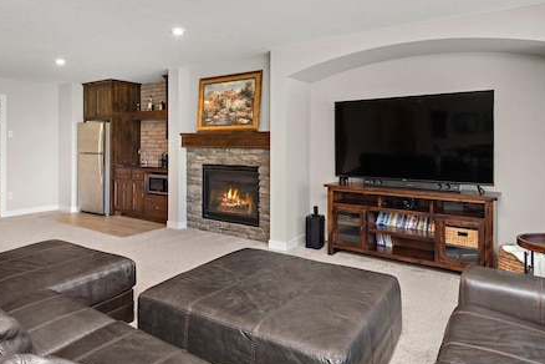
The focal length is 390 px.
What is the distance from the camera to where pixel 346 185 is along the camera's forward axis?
14.6 ft

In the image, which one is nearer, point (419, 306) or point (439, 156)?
point (419, 306)

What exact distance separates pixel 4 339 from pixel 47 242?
222cm

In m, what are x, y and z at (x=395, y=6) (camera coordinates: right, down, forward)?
(0.97, -1.40, 3.15)

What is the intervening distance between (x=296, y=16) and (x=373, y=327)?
2.55m

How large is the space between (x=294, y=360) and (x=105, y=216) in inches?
218

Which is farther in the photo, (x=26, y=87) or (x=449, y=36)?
(x=26, y=87)

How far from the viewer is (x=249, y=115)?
4885 millimetres

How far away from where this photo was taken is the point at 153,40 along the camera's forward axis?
3932mm

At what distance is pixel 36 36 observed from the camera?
3.66m

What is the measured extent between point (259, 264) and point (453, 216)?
217 centimetres

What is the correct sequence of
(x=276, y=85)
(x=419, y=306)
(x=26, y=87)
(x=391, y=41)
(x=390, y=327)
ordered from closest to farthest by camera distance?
(x=390, y=327) < (x=419, y=306) < (x=391, y=41) < (x=276, y=85) < (x=26, y=87)

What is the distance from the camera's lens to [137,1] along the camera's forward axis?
9.31 feet

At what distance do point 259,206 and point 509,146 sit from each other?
2697 millimetres

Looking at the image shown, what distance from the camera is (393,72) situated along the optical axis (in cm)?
435

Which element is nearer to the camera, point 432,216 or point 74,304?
point 74,304

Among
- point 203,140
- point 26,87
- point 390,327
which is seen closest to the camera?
point 390,327

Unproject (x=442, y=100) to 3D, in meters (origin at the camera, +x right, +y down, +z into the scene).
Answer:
(1.64, -0.81, 3.95)

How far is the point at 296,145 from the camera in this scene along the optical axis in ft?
15.4

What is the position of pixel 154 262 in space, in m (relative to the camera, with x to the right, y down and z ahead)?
(-1.20, 0.81, 3.87)

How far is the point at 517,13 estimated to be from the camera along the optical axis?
3.28 metres

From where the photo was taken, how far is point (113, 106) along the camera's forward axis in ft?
20.7

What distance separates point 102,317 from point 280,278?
3.31 feet
